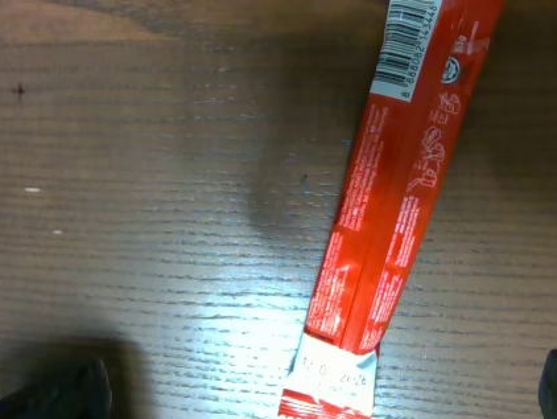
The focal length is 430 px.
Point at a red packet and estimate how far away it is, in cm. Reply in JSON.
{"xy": [440, 31], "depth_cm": 12.8}
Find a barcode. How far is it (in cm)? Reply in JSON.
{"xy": [401, 35], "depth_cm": 13.0}
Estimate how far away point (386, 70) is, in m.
0.13
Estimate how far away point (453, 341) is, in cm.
15.5
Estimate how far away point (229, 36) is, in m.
0.14
